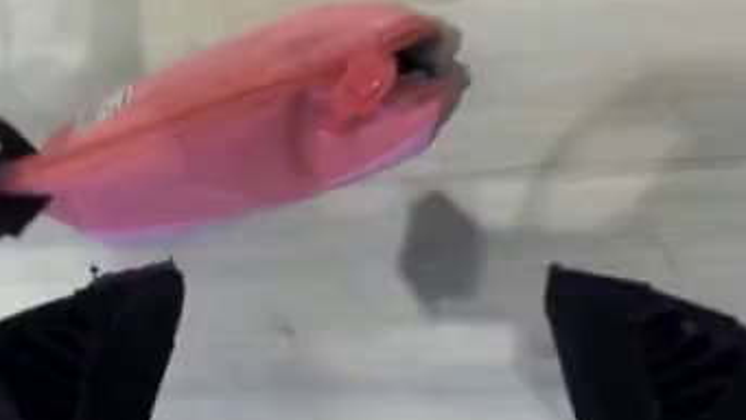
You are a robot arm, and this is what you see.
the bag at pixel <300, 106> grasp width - 75 mm.
